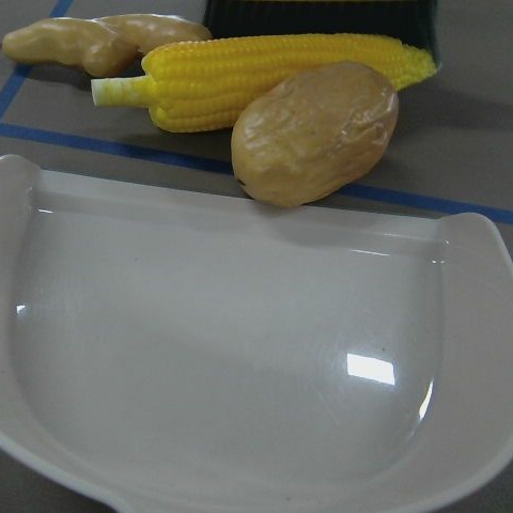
If the picture were mirrored vertically, on which side of the brown potato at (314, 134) would the yellow corn cob show up, left or right? -> left
Reading the image from its left edge, does the brown potato come later than the yellow corn cob? -> yes
